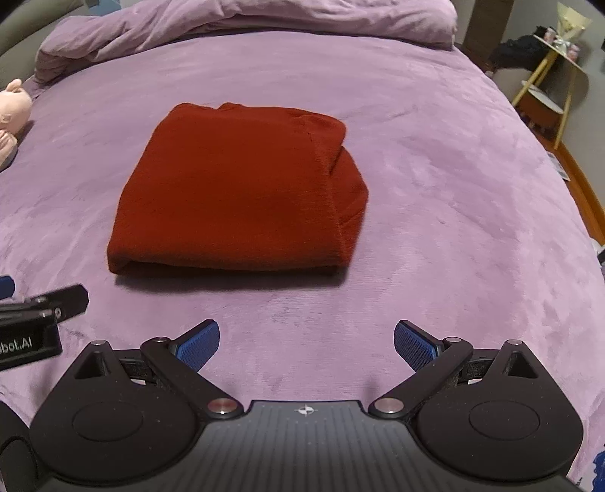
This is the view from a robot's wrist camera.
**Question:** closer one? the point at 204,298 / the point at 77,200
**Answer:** point at 204,298

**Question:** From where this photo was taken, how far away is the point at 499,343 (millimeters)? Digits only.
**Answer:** 193

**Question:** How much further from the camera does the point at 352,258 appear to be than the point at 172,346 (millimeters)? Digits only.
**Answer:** 159

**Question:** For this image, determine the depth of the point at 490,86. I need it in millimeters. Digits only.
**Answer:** 512

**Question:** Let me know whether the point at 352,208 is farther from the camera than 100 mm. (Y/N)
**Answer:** Y

